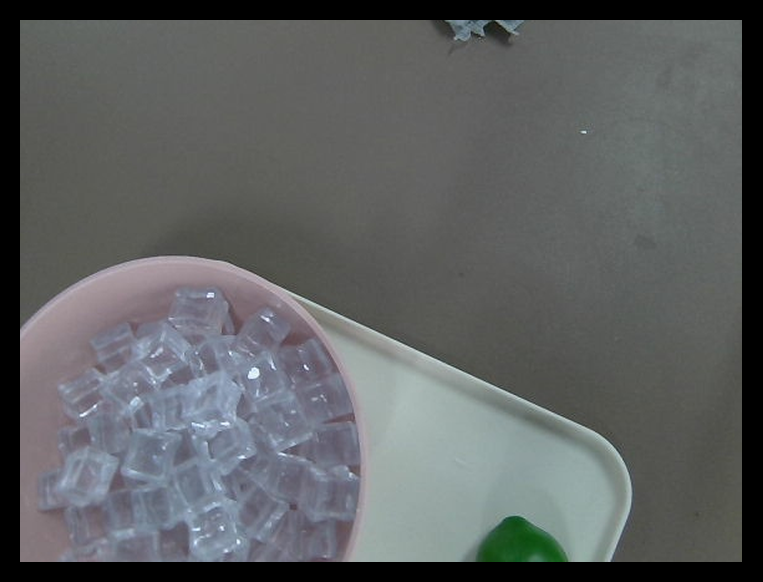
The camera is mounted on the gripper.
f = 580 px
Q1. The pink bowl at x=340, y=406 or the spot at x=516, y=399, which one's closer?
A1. the pink bowl at x=340, y=406

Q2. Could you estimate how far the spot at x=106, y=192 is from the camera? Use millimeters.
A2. ~411 mm

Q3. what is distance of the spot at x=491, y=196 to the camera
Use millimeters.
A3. ~373 mm

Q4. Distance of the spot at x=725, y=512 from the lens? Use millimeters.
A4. ~320 mm

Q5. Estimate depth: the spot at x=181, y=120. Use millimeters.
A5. ~415 mm

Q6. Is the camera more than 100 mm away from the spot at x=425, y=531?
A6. yep

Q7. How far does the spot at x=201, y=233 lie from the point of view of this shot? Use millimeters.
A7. ~395 mm

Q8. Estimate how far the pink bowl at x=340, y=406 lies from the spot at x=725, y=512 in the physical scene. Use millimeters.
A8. ~226 mm

